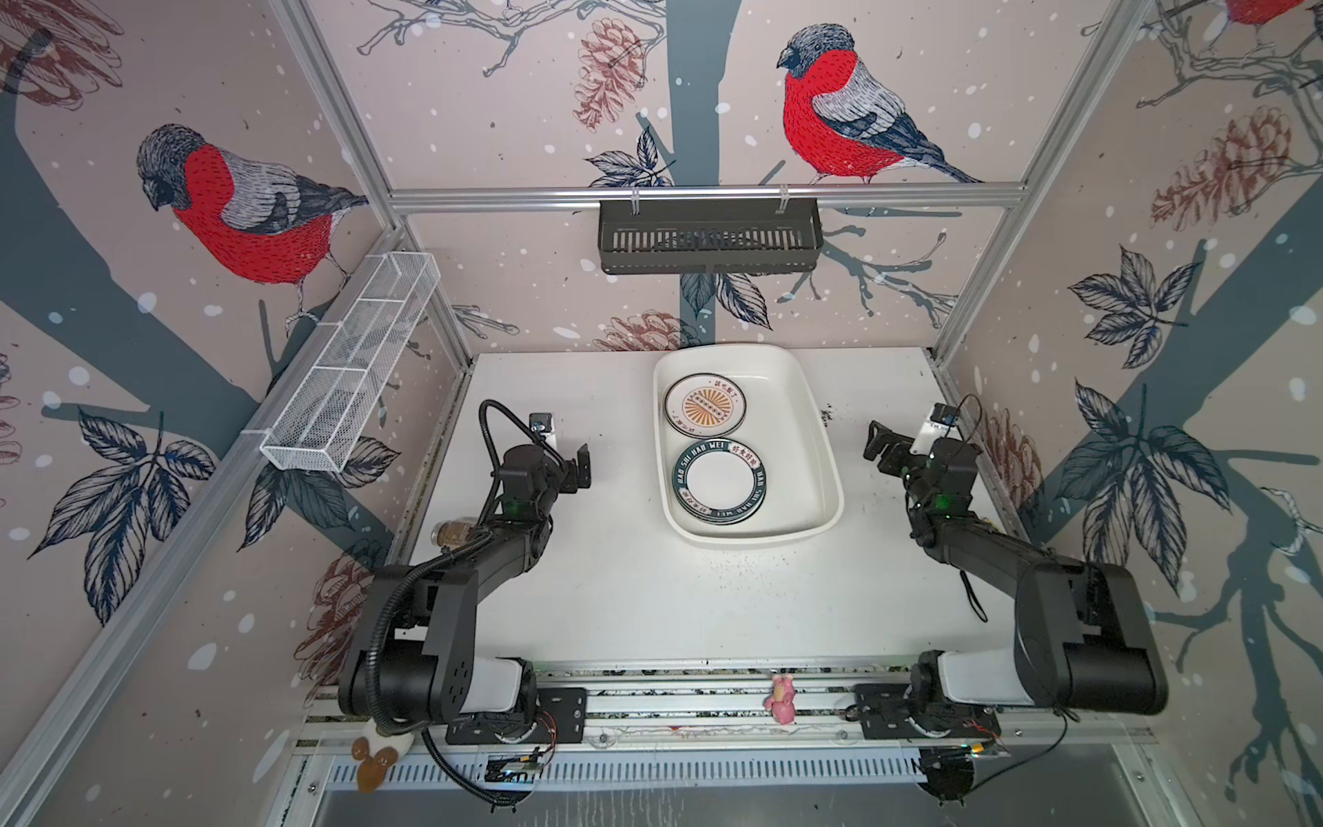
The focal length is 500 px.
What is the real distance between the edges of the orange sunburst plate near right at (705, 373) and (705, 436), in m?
0.159
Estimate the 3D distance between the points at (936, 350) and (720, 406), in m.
0.588
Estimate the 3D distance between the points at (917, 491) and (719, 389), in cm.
48.8
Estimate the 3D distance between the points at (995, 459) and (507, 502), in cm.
99.1
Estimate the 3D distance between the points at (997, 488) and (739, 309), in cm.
67.4
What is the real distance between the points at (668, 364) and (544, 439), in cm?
39.7
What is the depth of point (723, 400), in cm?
111.7
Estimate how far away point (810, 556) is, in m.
0.907
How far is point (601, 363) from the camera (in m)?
1.273
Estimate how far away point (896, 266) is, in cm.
109.7
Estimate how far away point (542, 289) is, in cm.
113.1
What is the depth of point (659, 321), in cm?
121.3
